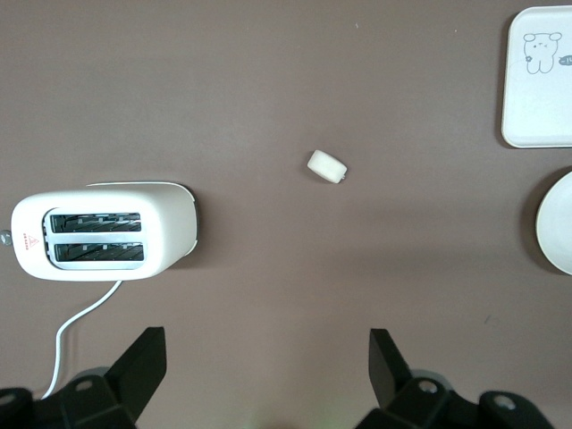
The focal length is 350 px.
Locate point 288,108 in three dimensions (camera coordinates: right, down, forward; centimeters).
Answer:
(-0.1, -19.0, 59.9)

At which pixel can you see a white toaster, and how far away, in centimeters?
(108, 232), 49.3 centimeters

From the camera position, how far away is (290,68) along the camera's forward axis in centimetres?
58.9

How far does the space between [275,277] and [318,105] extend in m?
0.318

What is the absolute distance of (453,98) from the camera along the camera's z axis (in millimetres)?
589

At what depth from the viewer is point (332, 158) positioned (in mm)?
584

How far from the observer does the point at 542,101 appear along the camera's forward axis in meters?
0.582

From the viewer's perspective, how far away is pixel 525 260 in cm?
62.6

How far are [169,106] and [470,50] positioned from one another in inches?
20.55

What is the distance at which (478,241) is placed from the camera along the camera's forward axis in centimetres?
62.3

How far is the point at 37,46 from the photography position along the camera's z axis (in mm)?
595

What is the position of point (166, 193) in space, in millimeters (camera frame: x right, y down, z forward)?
(-190, -39, 538)

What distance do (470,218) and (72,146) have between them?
0.727 m

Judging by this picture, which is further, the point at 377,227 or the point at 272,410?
the point at 272,410

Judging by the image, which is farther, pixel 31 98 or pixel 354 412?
pixel 354 412

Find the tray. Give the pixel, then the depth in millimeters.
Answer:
(536, 89), 580 millimeters

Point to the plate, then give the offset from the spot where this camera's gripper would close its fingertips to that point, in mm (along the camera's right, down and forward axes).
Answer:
[559, 224], offset (490, -51, 445)

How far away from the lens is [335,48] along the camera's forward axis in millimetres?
582

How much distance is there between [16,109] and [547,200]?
950mm
